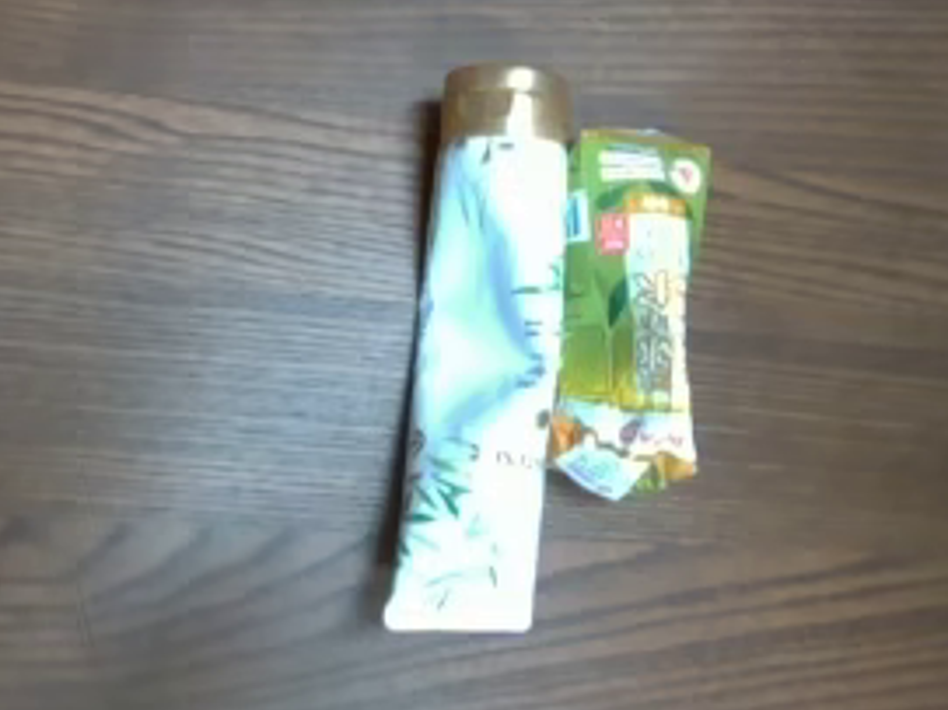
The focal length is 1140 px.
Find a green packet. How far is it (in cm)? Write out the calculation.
Location: (641, 169)
Opposite edges: (620, 498), (638, 135)
Apparent size = sqrt((638 - 620)**2 + (498 - 135)**2) = 363 px
Physical size ~ 13.9 cm
Distance = focal length * physical size / apparent size = 1140 * 13.9 / 363 = 43.7 cm
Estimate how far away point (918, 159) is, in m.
0.507
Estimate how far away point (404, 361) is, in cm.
45.1
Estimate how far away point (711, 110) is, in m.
0.488
